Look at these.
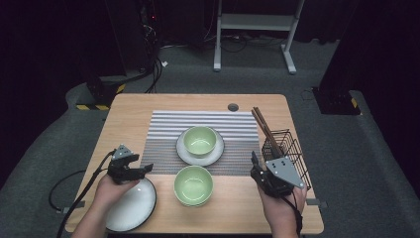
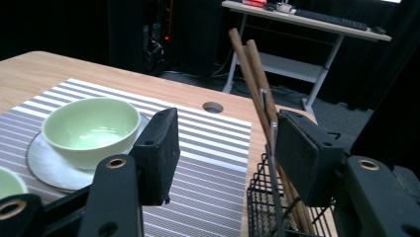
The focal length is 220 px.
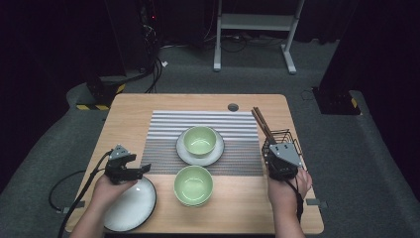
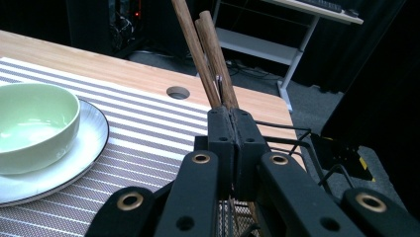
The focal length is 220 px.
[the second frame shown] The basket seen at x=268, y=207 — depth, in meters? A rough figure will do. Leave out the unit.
0.3
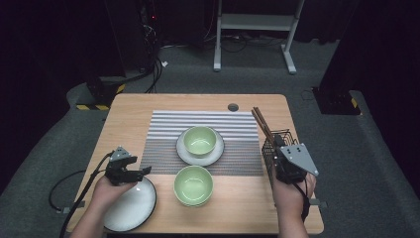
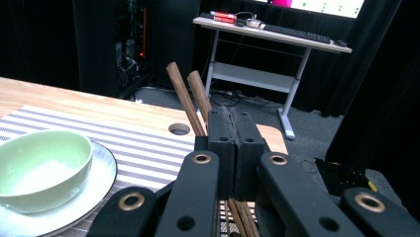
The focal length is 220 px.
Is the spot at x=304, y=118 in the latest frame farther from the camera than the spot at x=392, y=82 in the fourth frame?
yes
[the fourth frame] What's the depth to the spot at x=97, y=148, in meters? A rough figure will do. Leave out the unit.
0.3
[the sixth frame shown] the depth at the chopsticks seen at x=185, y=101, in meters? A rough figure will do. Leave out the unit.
0.2
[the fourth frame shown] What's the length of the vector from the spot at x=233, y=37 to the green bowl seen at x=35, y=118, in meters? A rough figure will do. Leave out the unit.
1.7
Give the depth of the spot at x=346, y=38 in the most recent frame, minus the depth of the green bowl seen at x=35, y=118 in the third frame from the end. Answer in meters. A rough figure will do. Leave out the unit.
1.5
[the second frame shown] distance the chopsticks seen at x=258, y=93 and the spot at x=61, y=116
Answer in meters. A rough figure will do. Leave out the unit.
0.3
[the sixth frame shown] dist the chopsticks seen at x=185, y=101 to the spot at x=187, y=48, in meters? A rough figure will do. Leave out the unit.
1.5
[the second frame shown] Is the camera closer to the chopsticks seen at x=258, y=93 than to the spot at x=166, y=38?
yes
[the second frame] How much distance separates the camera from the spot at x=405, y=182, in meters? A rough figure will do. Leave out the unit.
1.3
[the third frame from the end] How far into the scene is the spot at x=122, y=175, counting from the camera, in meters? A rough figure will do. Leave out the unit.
0.3
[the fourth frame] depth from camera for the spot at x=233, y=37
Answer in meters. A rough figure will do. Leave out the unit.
1.8
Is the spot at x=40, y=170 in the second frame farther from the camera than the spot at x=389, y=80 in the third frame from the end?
no
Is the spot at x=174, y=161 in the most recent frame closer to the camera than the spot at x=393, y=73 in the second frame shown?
yes
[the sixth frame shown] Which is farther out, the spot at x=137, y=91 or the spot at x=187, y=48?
spot at x=137, y=91
